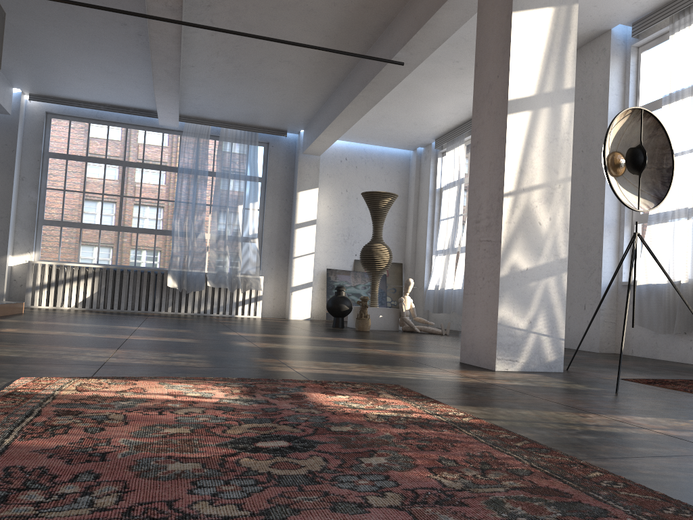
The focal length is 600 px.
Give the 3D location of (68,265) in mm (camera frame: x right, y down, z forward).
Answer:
(-5704, -151, 11244)

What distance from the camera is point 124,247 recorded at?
11857mm

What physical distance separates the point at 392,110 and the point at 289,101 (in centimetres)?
188

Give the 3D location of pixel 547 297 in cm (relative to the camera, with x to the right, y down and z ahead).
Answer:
(133, 19, 454)

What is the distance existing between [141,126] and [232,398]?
10.9 metres

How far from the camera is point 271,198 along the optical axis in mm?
12831

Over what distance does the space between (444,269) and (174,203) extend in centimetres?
555

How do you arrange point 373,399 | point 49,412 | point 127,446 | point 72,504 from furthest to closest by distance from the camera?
point 373,399, point 49,412, point 127,446, point 72,504

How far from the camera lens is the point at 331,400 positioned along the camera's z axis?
2.59 meters

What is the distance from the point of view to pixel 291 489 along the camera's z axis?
1373 millimetres

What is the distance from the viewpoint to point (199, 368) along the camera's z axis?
11.6 ft

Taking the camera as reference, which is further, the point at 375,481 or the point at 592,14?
the point at 592,14

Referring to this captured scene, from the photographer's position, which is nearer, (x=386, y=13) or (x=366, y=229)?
(x=386, y=13)

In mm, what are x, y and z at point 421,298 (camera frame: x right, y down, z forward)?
(1066, 544, 12968)

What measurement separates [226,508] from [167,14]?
21.8 ft

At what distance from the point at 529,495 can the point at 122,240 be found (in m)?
11.7

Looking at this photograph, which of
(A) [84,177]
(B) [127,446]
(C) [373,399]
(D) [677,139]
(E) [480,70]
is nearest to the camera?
(B) [127,446]

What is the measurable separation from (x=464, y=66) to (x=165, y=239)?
22.5 feet

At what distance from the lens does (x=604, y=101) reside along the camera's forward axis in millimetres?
7395

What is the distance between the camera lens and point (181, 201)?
12140 mm

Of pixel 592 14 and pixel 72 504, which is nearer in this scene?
pixel 72 504

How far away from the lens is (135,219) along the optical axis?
11.9 meters

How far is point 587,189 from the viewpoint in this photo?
24.9 feet
